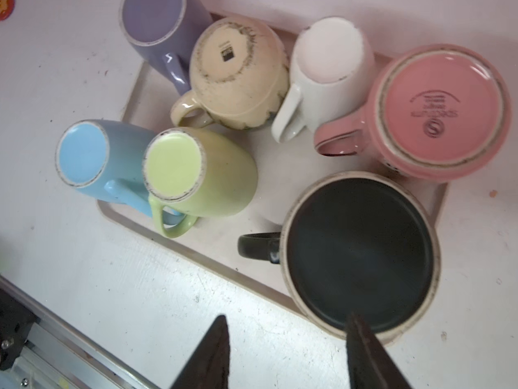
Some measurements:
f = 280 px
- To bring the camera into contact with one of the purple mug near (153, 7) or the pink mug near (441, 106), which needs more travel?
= the purple mug
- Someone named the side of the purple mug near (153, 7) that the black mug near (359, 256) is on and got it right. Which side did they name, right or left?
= right
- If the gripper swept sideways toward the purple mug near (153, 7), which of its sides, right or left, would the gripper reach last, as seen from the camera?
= left
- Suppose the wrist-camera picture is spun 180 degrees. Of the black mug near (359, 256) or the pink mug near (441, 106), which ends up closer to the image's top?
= the black mug
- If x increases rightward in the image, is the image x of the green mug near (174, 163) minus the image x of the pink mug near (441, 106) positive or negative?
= negative
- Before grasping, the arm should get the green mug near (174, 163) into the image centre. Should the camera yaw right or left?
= left
